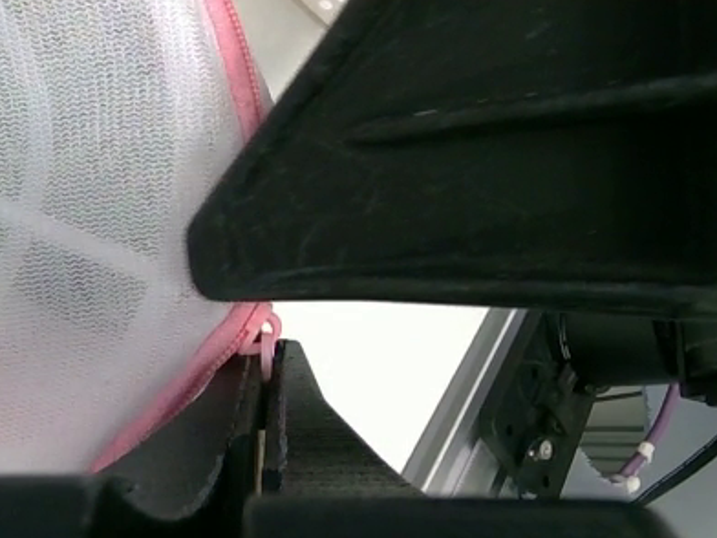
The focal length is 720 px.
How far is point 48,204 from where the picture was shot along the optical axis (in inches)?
4.69

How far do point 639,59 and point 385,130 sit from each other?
0.104 feet

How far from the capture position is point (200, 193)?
12.4 cm

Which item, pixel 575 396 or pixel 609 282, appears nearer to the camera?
pixel 609 282

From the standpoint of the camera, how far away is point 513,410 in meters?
0.377

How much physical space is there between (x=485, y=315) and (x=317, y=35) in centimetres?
17.2

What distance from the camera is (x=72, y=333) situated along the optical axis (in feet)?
0.407

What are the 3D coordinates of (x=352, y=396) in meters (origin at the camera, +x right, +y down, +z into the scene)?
(-0.003, 0.056, 0.316)

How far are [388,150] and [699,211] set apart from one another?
0.126 ft

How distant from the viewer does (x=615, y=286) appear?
8.7cm

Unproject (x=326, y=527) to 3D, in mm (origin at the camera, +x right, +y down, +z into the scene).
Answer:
(-1, 12, 32)

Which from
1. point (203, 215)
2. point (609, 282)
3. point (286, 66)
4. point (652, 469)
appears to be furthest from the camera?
point (652, 469)

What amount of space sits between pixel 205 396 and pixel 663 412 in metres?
0.450

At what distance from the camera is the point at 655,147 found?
86 millimetres

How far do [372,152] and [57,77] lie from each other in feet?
0.184

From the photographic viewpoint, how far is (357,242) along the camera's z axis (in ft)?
0.335

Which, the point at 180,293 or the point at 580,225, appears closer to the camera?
the point at 580,225

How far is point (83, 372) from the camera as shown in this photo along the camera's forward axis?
0.125 metres

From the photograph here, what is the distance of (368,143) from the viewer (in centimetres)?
9.9

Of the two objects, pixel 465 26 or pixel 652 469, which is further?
pixel 652 469

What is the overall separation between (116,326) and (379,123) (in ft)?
0.203

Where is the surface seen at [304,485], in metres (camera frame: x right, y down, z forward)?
(-0.006, 0.023, 0.076)

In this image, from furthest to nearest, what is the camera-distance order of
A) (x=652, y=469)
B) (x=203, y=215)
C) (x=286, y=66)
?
(x=652, y=469)
(x=286, y=66)
(x=203, y=215)
